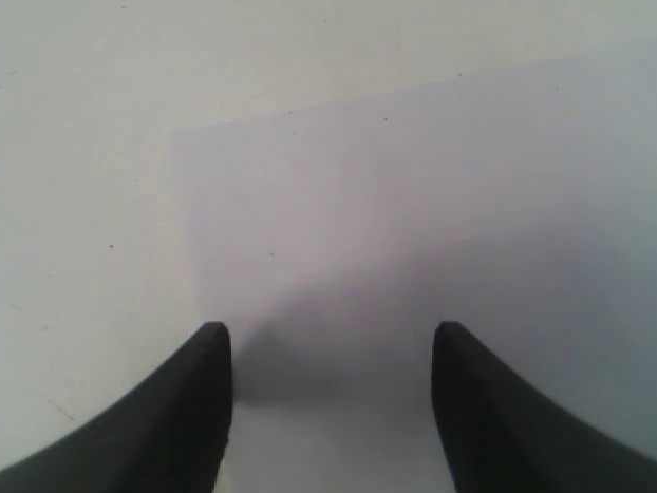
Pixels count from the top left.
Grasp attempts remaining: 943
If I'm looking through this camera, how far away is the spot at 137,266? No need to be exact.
about 5 inches

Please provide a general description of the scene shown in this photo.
Two dark gripper fingers extend from the bottom of the view over a pale, flat surface marked with small dark specks. A plain, whitish sheet-like area with a faint lilac tint lies beneath them and reaches the right side of the view. Soft shadows fall across it.

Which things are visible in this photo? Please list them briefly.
Two dark gripper fingers, a pale sheet-like area, a speckled off-white surface

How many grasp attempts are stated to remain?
There are 943 grasp attempts remaining.

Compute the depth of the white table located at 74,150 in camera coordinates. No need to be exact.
about 5 inches

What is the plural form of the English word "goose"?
Geese

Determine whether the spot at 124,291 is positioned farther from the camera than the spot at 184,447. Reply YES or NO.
YES

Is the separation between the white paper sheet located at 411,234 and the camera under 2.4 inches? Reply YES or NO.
NO

